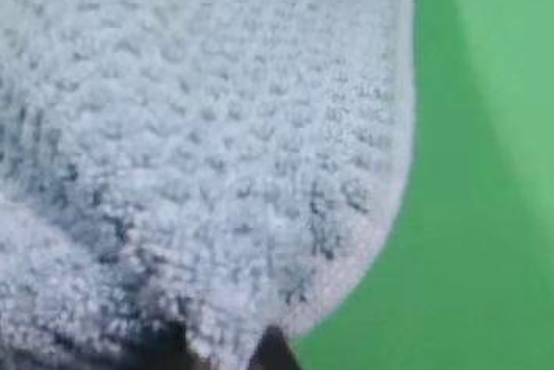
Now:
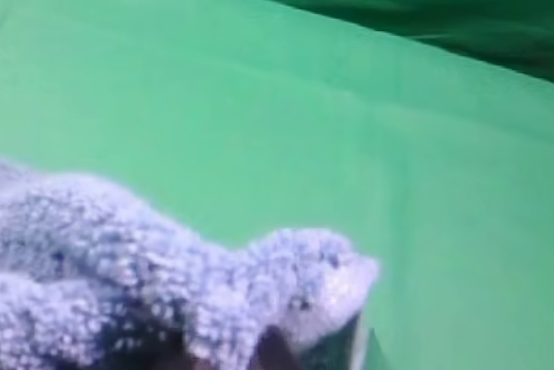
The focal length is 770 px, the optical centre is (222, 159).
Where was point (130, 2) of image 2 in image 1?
out of view
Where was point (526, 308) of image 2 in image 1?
out of view
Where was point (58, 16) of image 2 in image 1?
out of view
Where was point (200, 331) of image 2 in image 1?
moved
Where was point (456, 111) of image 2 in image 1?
out of view
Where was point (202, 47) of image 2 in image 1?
out of view
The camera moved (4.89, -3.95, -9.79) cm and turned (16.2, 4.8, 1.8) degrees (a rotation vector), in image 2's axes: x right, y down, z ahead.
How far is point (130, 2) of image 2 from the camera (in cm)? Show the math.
Same point in image 1: out of view, so can't triangulate
Depth ≈ 47.5 cm
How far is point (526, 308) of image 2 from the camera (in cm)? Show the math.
Same point in image 1: out of view, so can't triangulate
Depth ≈ 39.8 cm
